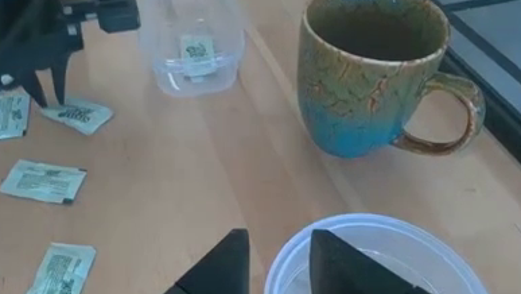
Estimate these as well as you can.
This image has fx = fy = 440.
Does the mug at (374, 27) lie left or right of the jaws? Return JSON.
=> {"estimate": "right"}
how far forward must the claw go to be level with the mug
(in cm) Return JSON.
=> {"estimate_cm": 26.6}
